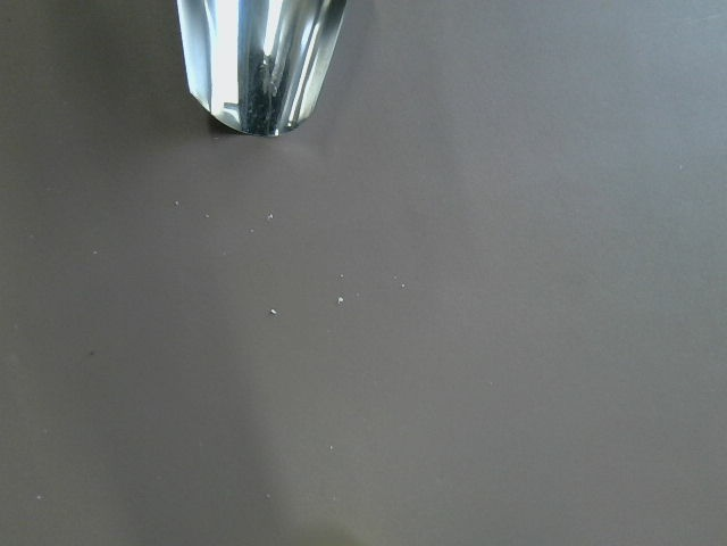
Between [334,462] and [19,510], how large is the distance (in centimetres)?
18.4

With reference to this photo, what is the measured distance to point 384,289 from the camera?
12.30 inches

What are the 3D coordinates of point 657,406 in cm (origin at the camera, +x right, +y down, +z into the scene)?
(18.1, 8.4, 32.4)

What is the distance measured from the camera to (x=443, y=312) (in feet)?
1.033

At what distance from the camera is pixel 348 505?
315 mm

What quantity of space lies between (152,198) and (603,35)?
0.933ft

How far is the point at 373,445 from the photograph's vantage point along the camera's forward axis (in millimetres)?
315

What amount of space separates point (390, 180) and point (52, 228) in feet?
0.642

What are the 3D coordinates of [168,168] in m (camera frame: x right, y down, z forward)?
(-0.113, -0.059, 0.303)

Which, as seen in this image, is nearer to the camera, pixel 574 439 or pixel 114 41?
pixel 114 41

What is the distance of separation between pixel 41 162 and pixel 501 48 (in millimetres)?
275

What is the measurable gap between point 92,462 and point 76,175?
0.166 metres

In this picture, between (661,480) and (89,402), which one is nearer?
(89,402)

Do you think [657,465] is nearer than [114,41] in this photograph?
No

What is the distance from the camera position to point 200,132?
0.303 meters

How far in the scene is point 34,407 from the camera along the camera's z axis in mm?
302

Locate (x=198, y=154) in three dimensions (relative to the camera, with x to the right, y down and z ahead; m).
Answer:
(-0.096, -0.068, 0.304)

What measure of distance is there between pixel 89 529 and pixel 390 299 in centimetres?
22.2

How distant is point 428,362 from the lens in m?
0.315

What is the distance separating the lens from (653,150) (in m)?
0.319

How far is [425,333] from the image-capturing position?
0.315m
